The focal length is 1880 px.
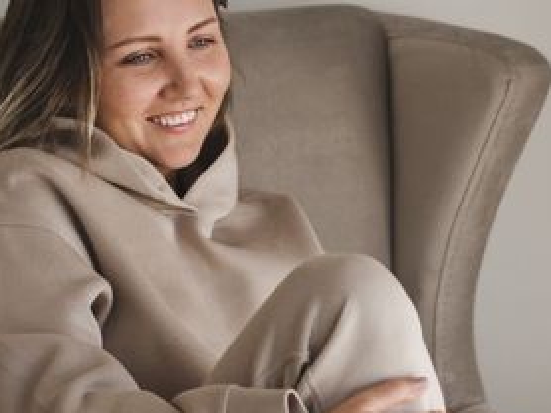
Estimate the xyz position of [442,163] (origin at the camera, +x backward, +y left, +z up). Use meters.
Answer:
(-2.06, -0.18, 0.05)

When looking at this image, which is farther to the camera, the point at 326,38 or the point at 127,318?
the point at 326,38

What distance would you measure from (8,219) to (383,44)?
0.62 m

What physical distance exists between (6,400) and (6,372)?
0.02 metres

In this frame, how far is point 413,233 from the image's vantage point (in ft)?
6.83

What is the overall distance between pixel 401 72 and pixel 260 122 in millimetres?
186

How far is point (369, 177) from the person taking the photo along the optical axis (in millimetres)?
2098

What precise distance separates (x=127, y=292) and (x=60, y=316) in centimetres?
13

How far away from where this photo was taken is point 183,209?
1.86m

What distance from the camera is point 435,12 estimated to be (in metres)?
2.35

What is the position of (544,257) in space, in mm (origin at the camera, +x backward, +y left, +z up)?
(-2436, -345, -65)

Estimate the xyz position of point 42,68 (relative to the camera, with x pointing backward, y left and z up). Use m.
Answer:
(-1.82, 0.23, 0.13)

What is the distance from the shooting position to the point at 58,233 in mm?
1726

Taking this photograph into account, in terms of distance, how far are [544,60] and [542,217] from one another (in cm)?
40

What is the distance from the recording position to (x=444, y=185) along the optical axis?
2060mm

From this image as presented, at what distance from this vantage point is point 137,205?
182cm

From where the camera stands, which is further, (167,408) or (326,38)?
(326,38)

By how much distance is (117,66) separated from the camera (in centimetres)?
183

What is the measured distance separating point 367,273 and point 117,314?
1.01 ft

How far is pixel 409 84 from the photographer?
213cm
